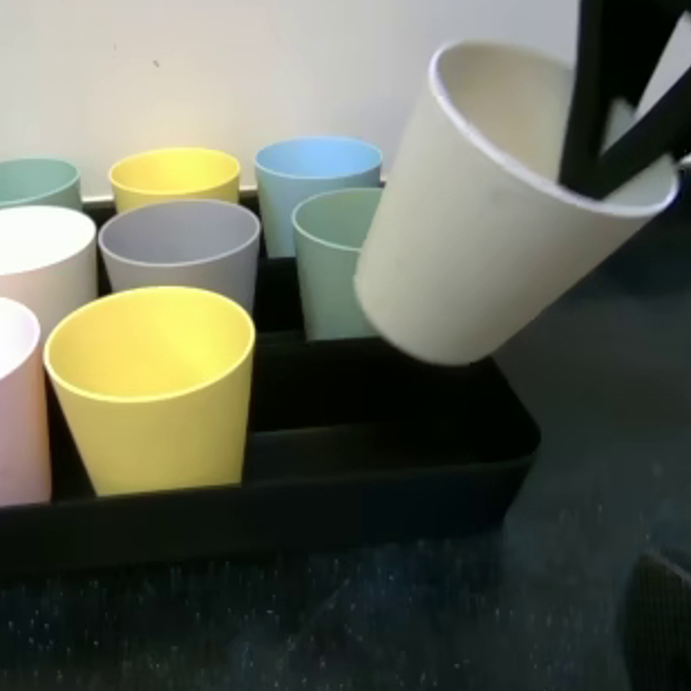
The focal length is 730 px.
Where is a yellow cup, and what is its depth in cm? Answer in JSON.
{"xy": [148, 352], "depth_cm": 29.3}
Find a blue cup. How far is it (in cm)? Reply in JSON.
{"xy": [323, 157], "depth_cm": 46.1}
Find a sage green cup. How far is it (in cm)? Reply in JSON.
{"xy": [332, 218], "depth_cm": 37.8}
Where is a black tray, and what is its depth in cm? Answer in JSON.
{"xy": [392, 446], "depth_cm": 33.5}
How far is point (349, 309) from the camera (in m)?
0.336
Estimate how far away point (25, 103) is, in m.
0.452
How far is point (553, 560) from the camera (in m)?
0.278
